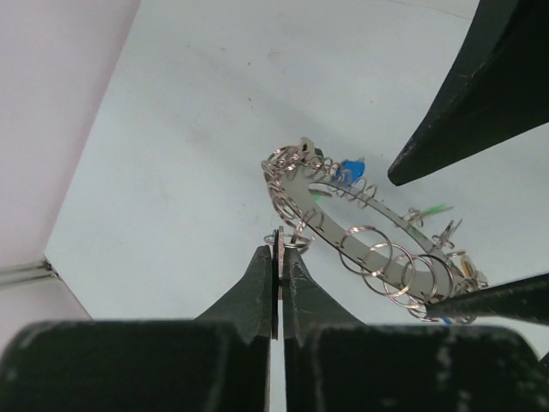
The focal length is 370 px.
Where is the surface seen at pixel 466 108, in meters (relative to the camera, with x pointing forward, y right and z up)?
(0.131, 0.069, 0.035)

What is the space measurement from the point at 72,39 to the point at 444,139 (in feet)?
1.977

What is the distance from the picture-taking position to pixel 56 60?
0.565m

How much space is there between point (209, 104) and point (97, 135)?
25.5 centimetres

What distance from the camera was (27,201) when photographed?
0.670 meters

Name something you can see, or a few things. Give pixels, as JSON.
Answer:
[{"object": "keyring", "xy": [347, 233]}]

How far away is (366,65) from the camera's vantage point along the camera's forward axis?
412mm

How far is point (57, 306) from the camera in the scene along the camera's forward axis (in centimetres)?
74.6

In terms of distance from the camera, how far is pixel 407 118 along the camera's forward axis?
392 millimetres

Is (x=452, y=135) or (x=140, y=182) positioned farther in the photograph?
(x=140, y=182)

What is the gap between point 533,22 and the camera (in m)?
0.101

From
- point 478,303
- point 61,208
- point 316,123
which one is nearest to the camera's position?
point 478,303

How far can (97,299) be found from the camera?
66.7 cm

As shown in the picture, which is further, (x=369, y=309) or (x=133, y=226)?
(x=133, y=226)

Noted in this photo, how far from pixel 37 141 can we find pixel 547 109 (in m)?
0.697

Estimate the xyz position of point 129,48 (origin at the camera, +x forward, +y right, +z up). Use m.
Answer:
(0.607, -0.238, 0.258)

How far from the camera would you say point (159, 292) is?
589 mm

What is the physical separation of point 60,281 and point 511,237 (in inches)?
31.95
